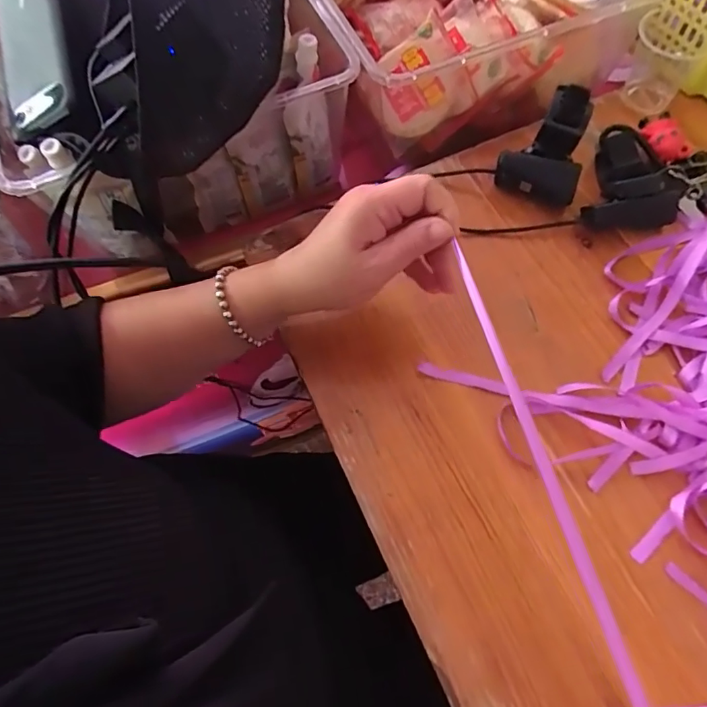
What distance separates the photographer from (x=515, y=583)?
335 millimetres

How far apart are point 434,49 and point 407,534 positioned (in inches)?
16.86

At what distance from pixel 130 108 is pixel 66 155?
0.059 m

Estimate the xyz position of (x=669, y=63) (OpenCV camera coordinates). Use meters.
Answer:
(0.323, -0.296, 0.526)

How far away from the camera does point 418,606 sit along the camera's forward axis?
341mm

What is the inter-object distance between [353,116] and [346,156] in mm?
43

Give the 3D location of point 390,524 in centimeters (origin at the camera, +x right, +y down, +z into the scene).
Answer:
(2.6, 12.0, 36.3)

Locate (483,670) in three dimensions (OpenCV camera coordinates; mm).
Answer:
(81, 197, 320)

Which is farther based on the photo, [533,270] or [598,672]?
[533,270]

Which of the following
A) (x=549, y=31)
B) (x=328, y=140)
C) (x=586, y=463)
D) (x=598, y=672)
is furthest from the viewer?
(x=328, y=140)

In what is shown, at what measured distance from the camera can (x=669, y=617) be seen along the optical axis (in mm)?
328

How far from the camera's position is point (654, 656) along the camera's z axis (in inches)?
12.61

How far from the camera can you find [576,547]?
34.8cm

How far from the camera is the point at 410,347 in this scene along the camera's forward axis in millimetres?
404

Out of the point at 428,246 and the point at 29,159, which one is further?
the point at 29,159

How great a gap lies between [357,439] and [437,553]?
0.321 ft

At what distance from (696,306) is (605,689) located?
290 mm

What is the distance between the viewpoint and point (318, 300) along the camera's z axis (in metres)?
0.348

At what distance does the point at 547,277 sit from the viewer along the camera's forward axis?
44.4 centimetres

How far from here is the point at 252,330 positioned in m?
0.366

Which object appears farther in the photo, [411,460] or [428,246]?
[411,460]

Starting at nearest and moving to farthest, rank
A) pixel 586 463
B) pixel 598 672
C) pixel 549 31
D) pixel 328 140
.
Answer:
pixel 598 672
pixel 586 463
pixel 549 31
pixel 328 140

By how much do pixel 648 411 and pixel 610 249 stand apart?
154mm
